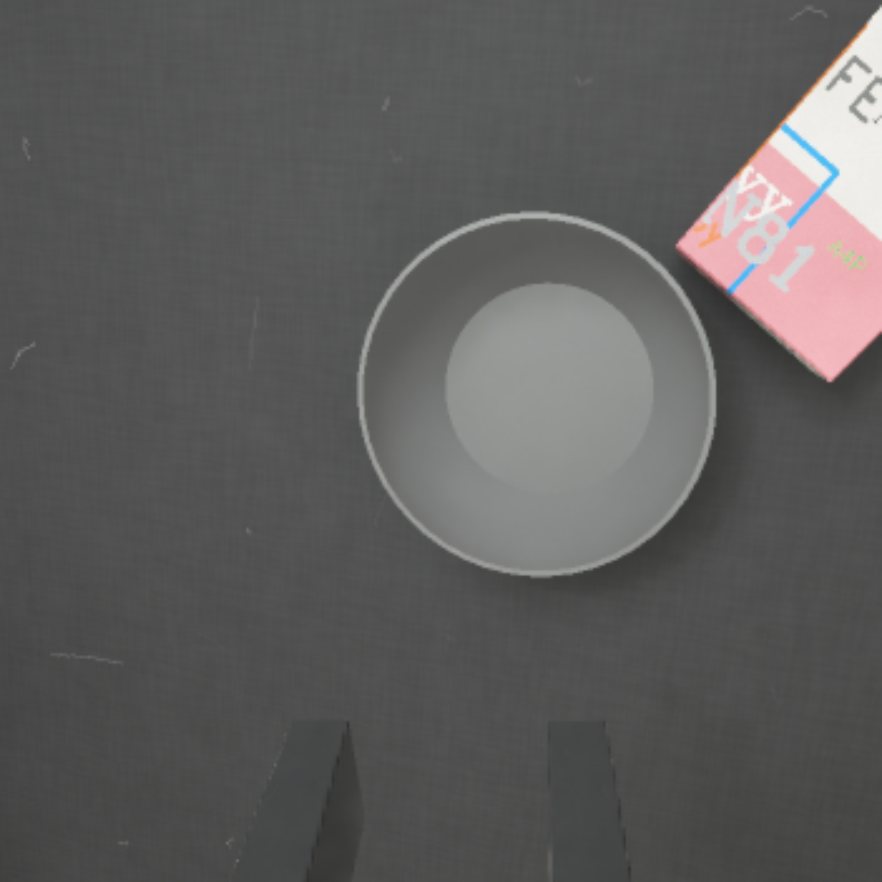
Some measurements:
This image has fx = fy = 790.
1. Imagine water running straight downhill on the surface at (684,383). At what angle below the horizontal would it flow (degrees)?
58°
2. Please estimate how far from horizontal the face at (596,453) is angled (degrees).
0°
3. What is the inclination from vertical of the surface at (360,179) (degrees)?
90°
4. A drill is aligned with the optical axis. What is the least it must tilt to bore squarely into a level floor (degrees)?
20°
